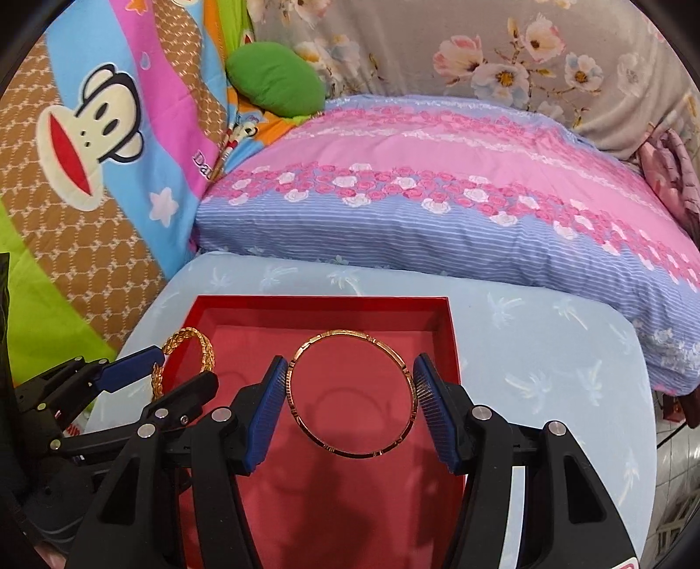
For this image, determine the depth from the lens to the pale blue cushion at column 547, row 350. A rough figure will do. 0.21 m
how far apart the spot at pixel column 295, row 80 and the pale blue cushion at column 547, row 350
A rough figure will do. 0.86 m
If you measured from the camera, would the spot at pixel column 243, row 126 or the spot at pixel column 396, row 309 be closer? the spot at pixel column 396, row 309
